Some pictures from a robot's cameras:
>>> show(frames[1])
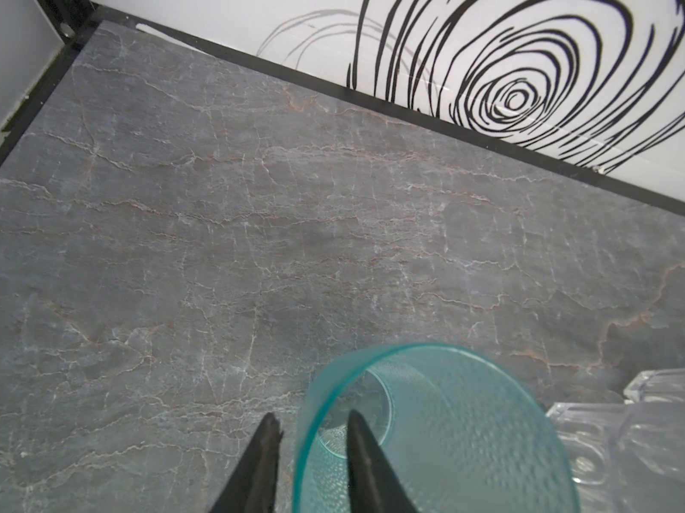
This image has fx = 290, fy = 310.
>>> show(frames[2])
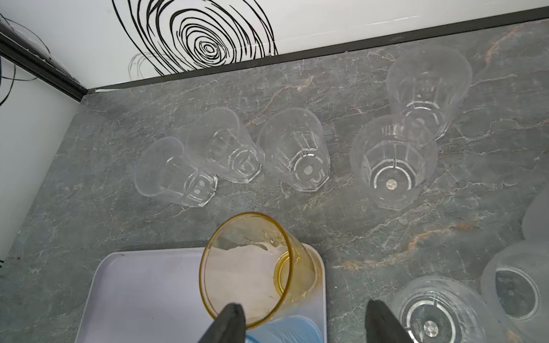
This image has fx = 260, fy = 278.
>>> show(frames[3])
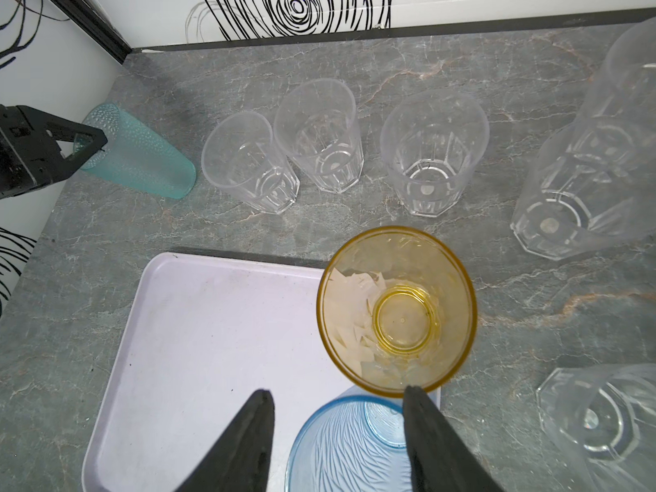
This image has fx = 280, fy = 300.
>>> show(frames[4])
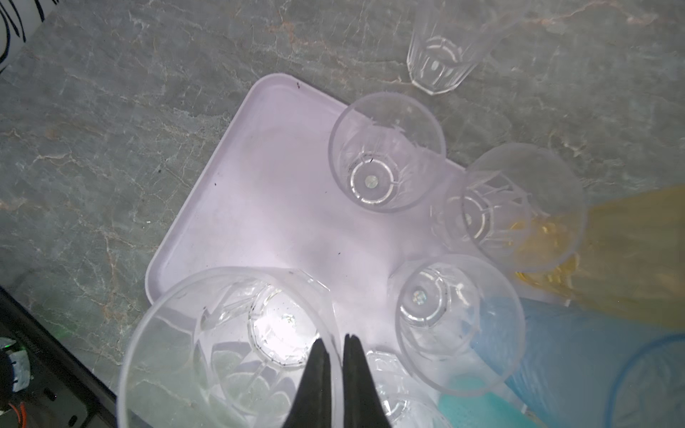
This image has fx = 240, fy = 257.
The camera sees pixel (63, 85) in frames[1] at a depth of 21 centimetres.
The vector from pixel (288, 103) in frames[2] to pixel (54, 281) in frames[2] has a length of 50 centimetres.
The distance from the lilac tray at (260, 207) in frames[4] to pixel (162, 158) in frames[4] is 13 centimetres.
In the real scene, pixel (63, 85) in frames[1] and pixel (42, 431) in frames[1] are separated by 23 centimetres, point to point.
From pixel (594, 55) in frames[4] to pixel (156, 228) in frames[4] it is 52 centimetres.
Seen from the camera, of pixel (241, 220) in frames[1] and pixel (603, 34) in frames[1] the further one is pixel (603, 34) in frames[1].
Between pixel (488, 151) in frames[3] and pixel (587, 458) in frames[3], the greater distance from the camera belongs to pixel (488, 151) in frames[3].
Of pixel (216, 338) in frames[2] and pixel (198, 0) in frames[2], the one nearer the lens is pixel (216, 338) in frames[2].
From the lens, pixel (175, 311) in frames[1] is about 18 centimetres away.
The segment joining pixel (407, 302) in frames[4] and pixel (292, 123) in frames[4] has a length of 22 centimetres.
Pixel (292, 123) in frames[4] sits 27 centimetres from the camera.
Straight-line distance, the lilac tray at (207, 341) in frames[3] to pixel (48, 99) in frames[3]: 56 centimetres.
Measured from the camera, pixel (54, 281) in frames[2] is 51 centimetres away.
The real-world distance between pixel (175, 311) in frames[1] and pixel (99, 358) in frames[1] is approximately 5 centimetres.
